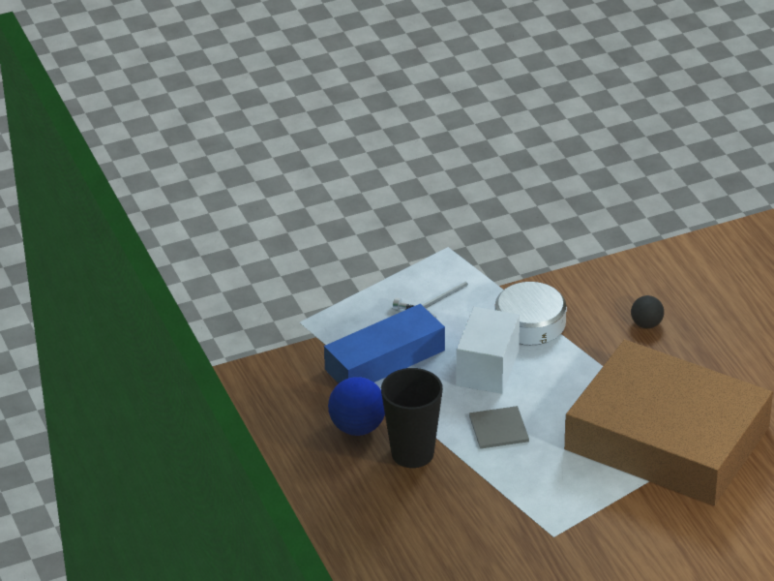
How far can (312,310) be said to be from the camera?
427.4cm

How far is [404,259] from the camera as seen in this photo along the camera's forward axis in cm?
436.9

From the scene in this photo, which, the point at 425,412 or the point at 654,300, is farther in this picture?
the point at 654,300

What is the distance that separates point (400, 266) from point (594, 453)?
132.5cm

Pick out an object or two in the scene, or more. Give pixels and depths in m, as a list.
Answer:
- block (386,346): 3.176 m
- can (534,311): 3.224 m

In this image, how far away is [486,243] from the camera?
4.397 metres

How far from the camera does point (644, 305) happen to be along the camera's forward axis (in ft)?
10.585

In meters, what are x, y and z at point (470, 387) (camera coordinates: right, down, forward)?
(0.098, 0.114, 3.171)

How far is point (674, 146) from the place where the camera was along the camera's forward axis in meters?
4.592

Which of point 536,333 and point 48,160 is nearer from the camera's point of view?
point 48,160

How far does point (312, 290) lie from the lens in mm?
4313

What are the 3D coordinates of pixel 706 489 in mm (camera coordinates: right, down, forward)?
(354, 220, 3005)

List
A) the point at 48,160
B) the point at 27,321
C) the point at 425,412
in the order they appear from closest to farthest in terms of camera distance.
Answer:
the point at 48,160 → the point at 425,412 → the point at 27,321

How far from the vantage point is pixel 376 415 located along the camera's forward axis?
10.104 ft

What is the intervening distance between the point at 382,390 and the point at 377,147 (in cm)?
161.9

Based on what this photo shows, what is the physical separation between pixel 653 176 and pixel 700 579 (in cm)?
168.0

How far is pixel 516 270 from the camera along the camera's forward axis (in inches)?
170.95

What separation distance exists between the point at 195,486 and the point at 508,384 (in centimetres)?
76.7
